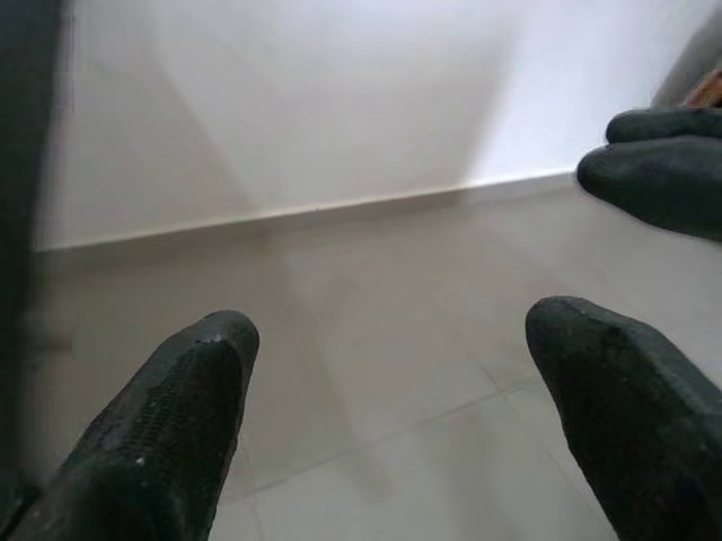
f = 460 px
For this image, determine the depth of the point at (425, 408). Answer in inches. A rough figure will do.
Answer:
38 in from the camera.
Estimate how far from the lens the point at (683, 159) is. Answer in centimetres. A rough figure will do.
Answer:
Estimated at 16 cm.
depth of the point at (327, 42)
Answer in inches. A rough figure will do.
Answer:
About 38 in from the camera.
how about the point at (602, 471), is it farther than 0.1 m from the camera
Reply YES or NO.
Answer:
NO.
